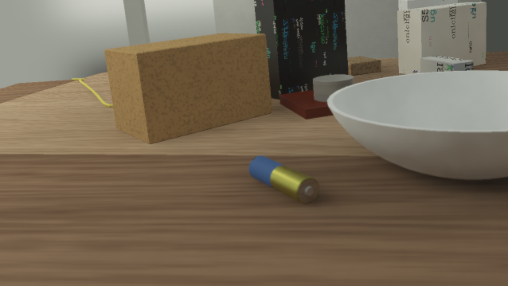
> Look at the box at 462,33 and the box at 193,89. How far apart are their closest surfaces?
Approx. 0.204 m.
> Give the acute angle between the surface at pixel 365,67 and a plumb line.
Approx. 0 deg.
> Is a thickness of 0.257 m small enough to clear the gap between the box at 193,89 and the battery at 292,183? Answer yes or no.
No.
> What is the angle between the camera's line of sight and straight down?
Approx. 73 deg.
